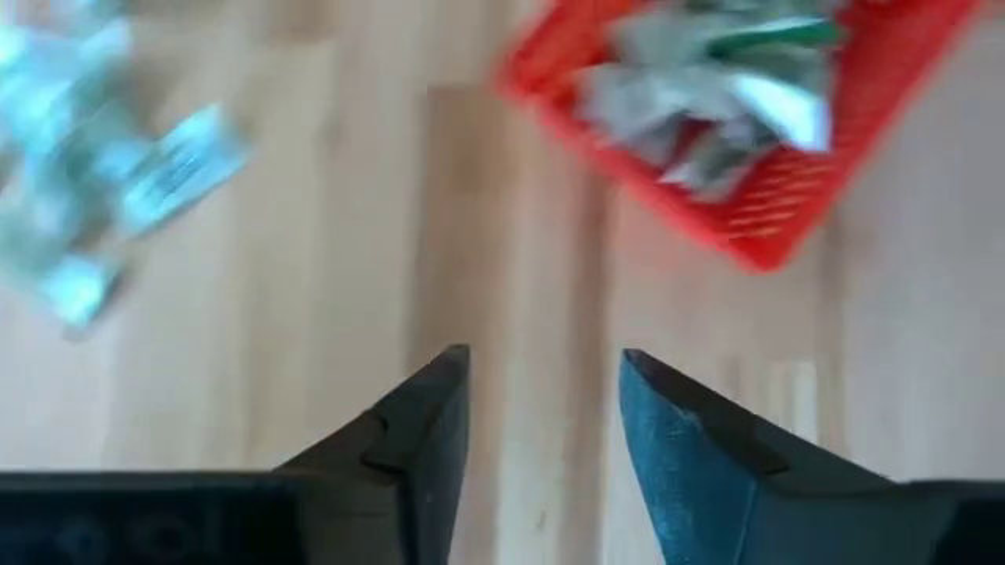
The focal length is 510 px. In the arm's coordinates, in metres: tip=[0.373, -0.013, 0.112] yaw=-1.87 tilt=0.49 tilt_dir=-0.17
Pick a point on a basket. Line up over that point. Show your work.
Basket: at (905, 32)
Spot straight below the gripper: (548, 366)
Gap right in the image ≈ 0.137 m
Gap up in the image ≈ 0.125 m
Image right, in the arm's axes = (cos(yaw), sin(yaw)) = (cos(-1.87), sin(-1.87)) = (-0.295, -0.956)
Image up, in the arm's axes = (-sin(yaw), cos(yaw)) = (0.956, -0.295)
Move = gap right × image right + gap up × image up = 0.137 × (-0.295, -0.956) + 0.125 × (0.956, -0.295) = (0.079, -0.168) m
New position = tip + move = (0.373, -0.013) + (0.079, -0.168) = (0.452, -0.181) m
Length of the move = √(0.079² + (-0.168)²) = 0.186 m
Already lined up (within 0.02 m)? 0.186 ≥ 0.02, so no
